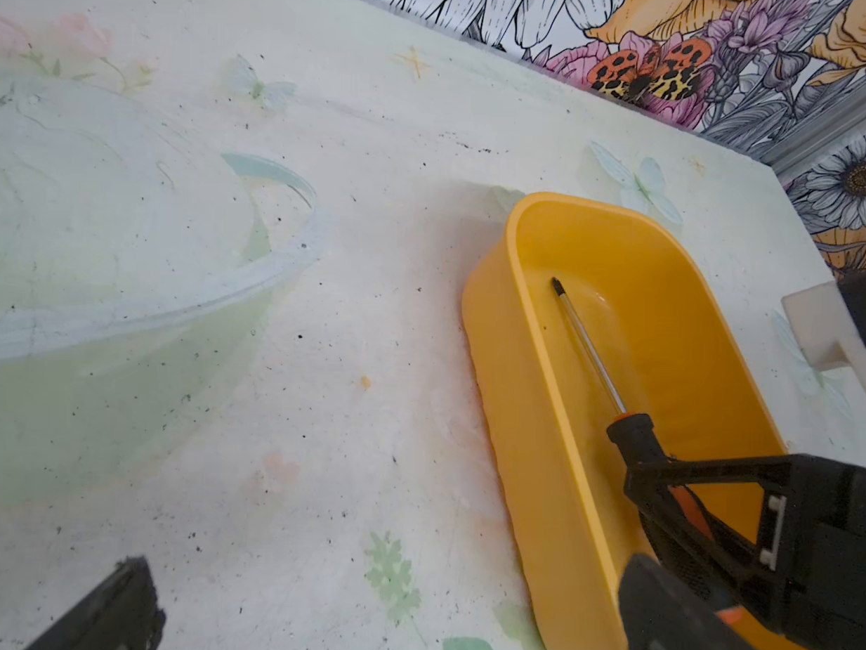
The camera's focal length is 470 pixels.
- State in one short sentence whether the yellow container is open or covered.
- The yellow container is open at the top.
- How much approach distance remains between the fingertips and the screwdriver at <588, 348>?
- 22.2 centimetres
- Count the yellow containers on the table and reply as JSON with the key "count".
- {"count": 1}
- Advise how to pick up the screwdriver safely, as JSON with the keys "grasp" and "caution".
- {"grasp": "close the gripper firmly around the thick black and orange handle", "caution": "lift it clear of the container walls and keep the pointed tip away from people"}
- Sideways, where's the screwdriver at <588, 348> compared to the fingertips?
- right: 14.0 centimetres
